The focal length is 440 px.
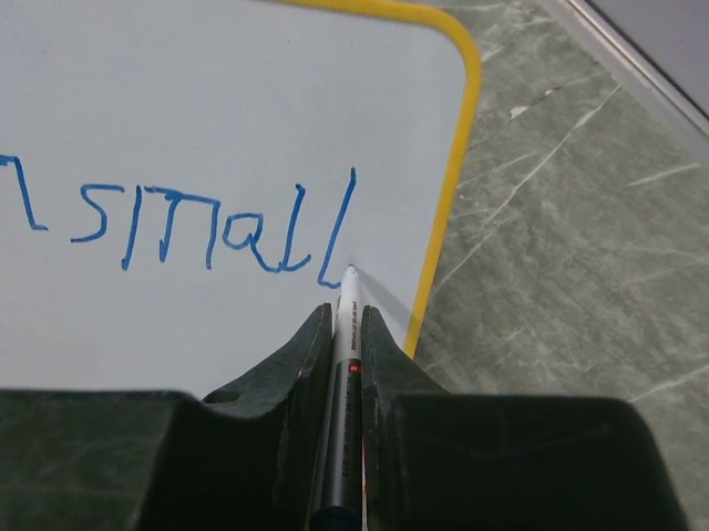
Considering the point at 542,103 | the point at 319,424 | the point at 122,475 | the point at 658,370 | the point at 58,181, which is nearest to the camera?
the point at 122,475

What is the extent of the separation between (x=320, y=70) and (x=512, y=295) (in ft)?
0.76

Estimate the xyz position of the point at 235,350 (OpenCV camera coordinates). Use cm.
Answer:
(-6.7, 4.5, 22.8)

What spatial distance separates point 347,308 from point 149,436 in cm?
12.0

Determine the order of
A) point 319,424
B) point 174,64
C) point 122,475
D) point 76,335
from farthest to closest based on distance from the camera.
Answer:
1. point 76,335
2. point 174,64
3. point 319,424
4. point 122,475

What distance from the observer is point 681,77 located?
37.3 centimetres

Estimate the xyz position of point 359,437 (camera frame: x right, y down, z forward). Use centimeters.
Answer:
(-0.1, 3.7, 9.4)

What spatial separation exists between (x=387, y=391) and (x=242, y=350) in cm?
16.4

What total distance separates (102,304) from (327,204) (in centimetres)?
12.6

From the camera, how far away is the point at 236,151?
18.1cm

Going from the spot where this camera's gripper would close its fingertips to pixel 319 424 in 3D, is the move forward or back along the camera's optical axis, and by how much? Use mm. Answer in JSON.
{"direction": "back", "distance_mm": 44}

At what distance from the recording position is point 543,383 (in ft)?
1.03

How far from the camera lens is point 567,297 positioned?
0.33 metres

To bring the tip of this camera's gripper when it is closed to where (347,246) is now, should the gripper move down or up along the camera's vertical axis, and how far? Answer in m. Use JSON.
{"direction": "up", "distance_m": 0.027}

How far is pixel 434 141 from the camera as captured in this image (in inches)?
6.96

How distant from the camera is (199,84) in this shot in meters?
0.17

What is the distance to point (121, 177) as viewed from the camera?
0.610 feet

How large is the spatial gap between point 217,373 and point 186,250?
7.4 cm

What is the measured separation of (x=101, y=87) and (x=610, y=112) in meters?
0.38

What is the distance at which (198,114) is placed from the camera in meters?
0.17

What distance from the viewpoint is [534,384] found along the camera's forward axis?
31.5 centimetres

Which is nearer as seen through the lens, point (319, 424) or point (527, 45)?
point (319, 424)

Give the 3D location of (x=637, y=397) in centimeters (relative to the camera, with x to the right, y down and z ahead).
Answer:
(19.7, 9.6, 31.2)

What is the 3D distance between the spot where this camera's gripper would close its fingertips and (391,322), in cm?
7.0

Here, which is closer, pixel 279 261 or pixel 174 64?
pixel 174 64

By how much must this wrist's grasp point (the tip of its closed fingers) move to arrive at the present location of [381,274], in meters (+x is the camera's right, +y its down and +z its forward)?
(0.014, -0.014, 0.056)

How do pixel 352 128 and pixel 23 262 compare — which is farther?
pixel 23 262
